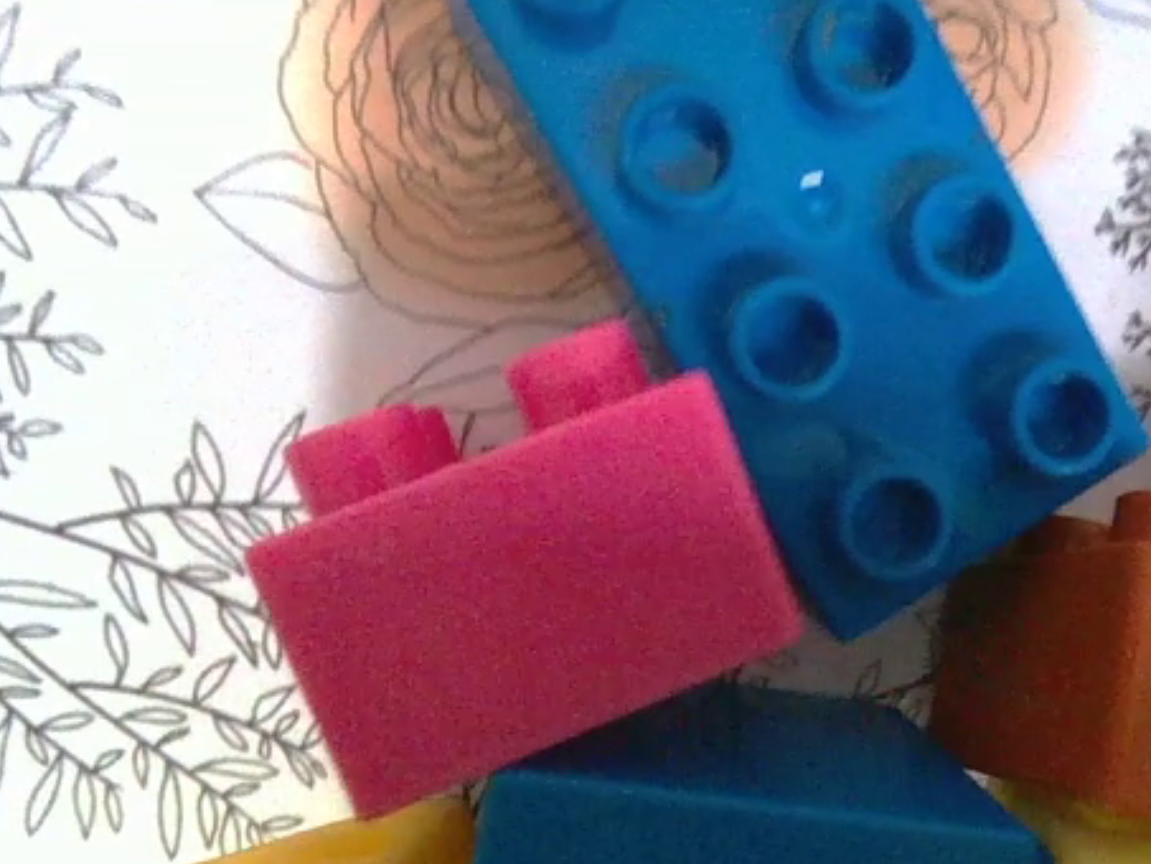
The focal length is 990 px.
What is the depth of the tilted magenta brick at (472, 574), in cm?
6.3
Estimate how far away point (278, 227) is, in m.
0.090
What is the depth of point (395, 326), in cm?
9.2
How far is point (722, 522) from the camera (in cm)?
6.5
